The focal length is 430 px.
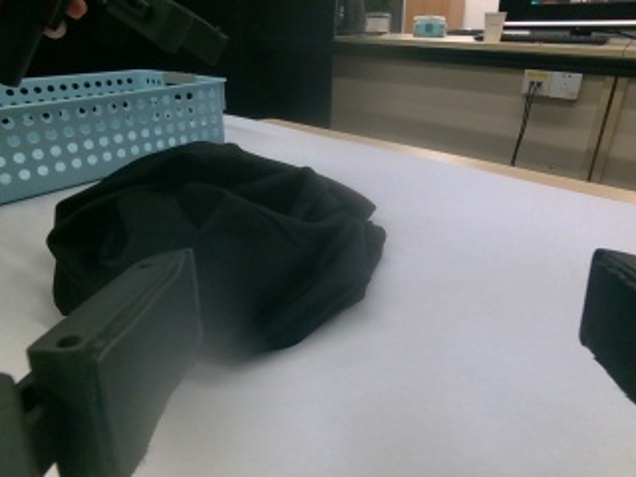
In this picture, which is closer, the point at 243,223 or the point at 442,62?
the point at 243,223

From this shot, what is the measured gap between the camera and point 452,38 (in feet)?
5.00

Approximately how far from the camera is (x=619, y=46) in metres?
1.20

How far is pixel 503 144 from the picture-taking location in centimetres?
146.5

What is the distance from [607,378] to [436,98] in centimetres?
151.2

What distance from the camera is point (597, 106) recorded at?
4.124ft

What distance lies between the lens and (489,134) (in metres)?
1.49

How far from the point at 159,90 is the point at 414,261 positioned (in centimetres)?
34.5

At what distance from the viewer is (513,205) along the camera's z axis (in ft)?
1.25

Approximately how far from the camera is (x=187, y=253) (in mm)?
93

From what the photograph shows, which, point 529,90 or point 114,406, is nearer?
point 114,406

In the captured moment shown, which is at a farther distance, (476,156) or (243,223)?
(476,156)

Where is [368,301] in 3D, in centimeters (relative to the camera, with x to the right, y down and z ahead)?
(3.2, 3.8, 26.3)

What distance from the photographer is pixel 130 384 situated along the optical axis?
6.8 cm

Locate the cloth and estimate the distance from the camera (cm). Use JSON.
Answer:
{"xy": [229, 229], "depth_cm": 22.1}

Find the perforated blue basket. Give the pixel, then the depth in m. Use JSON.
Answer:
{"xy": [80, 120], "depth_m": 0.428}

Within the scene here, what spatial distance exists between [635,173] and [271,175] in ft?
4.67

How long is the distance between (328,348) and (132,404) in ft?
0.54

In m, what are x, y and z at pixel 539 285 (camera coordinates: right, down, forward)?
(0.144, 0.030, 0.269)
